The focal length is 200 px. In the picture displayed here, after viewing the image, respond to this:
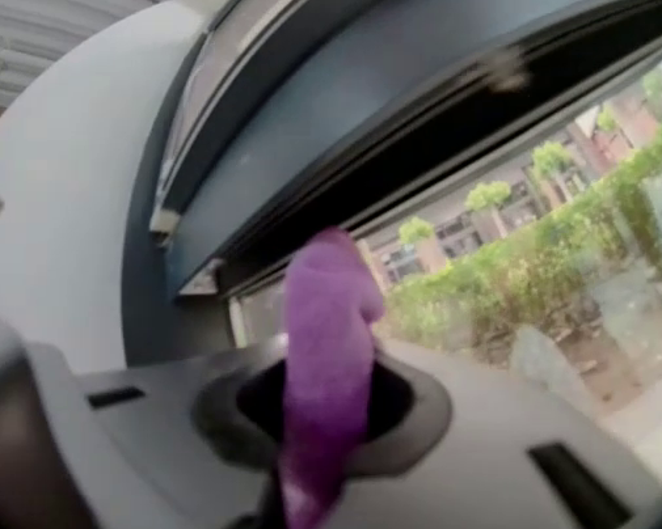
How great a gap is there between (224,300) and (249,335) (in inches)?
2.01

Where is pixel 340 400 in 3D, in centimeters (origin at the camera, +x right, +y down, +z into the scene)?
(0.4, 5.6, 7.5)

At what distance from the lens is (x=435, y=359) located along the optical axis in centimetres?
7.8

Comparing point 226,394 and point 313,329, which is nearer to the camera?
point 226,394

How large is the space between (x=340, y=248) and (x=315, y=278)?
0.072ft

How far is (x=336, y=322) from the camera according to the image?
0.08m

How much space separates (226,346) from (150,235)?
0.15 meters

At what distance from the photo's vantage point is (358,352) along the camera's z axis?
0.271 feet

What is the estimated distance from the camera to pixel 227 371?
7.0cm

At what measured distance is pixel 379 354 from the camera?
87mm

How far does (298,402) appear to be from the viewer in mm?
76

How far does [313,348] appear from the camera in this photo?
81mm

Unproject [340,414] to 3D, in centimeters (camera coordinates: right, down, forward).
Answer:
(0.4, 6.2, 7.3)

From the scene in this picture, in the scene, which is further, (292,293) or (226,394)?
(292,293)

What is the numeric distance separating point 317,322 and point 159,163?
271mm

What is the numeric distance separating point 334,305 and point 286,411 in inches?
2.13

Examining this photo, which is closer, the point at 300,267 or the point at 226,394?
the point at 226,394

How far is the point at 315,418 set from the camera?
7.3 cm

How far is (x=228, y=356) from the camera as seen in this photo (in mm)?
81

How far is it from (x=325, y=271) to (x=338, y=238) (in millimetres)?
21

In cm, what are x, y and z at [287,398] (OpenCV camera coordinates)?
(-1.9, 6.1, 8.0)
